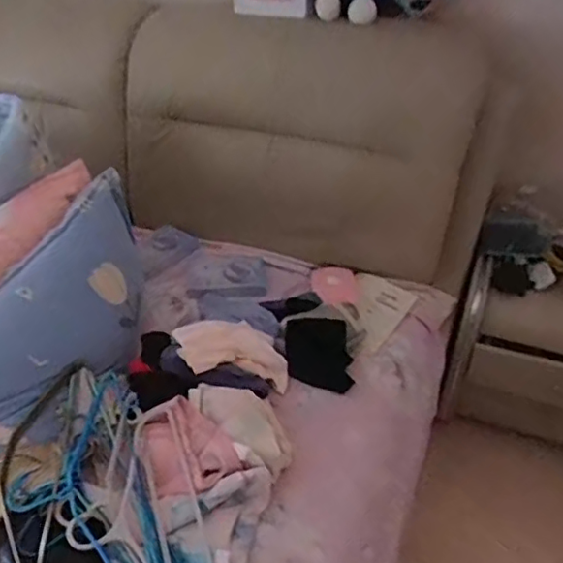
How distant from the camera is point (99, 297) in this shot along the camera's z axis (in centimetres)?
123.7

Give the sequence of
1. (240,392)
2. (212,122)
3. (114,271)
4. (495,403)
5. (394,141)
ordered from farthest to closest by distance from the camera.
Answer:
(212,122)
(495,403)
(394,141)
(114,271)
(240,392)

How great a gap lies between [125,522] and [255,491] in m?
0.238

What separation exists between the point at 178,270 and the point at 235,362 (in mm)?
415

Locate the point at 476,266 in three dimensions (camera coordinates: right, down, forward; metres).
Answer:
(0.531, -0.038, 1.691)

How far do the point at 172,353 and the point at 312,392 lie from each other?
0.334 meters

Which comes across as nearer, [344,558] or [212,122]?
[344,558]

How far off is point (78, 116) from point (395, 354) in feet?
4.202

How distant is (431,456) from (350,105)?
964mm

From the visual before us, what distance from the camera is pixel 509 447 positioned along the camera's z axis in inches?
64.75

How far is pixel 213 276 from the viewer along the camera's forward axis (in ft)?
5.129

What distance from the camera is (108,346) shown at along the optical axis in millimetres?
1235

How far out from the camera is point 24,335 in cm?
110.5

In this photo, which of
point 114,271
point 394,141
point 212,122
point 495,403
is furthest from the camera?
point 212,122

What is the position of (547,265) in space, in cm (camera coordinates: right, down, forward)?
(71.8, -3.9, 168.9)

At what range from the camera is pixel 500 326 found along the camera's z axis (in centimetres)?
167.8

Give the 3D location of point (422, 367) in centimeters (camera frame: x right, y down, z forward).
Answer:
(34.4, 21.5, 149.0)

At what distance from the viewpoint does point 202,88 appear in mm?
1882

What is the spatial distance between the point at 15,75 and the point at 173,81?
1.727 ft

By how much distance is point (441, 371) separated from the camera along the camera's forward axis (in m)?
1.594

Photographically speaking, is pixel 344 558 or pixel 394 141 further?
pixel 394 141

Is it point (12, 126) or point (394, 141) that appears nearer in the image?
point (12, 126)

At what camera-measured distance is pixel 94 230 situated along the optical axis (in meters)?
1.242
